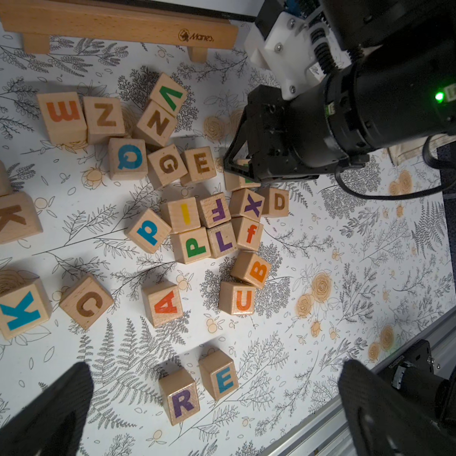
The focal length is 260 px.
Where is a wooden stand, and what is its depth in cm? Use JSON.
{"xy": [117, 27], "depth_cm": 20.3}
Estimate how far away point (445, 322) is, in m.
0.54
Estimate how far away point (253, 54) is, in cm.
23.4
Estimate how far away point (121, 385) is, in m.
0.24
